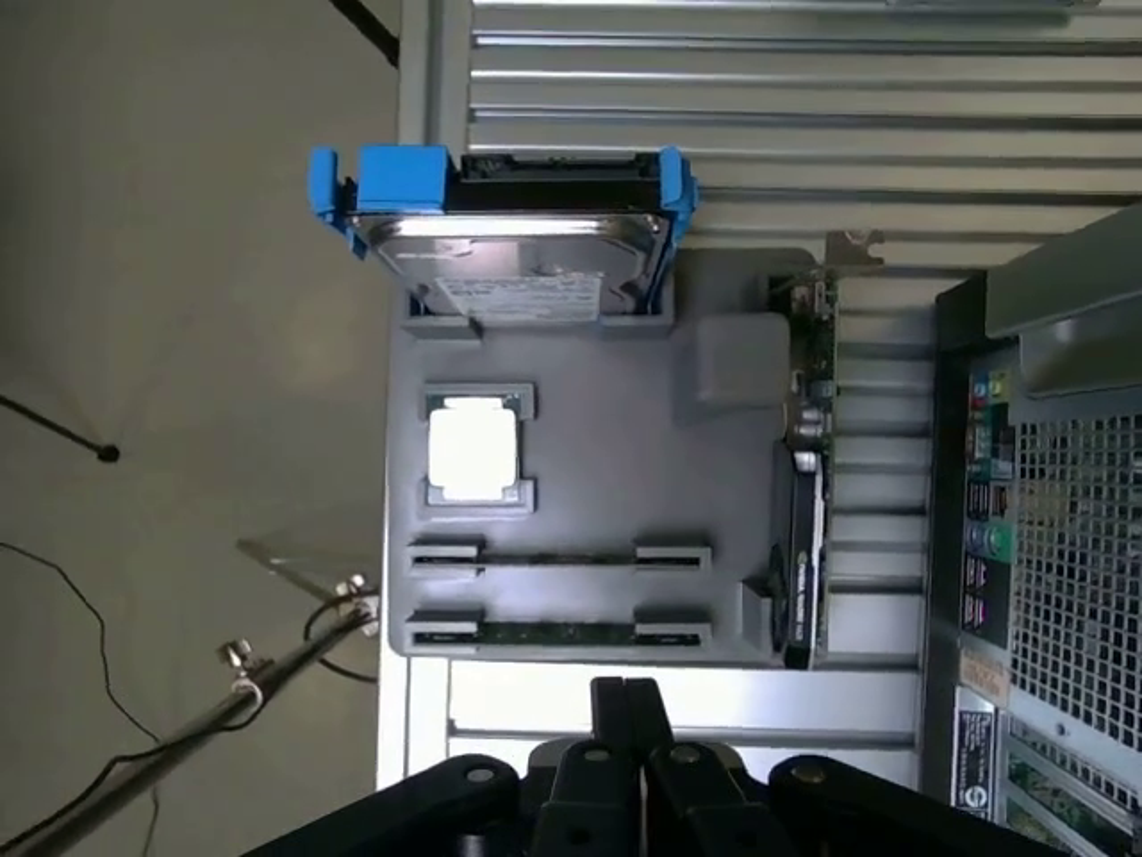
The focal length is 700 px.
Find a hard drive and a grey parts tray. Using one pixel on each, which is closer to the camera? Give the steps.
Hard drive: at (496, 240), depth ≈ 21.9 cm
Grey parts tray: at (628, 456), depth ≈ 35.4 cm
Compare the depths: 21.9 < 35.4
Closer: hard drive
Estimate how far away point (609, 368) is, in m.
0.36
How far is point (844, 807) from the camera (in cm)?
9.5
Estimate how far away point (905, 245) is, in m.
0.36
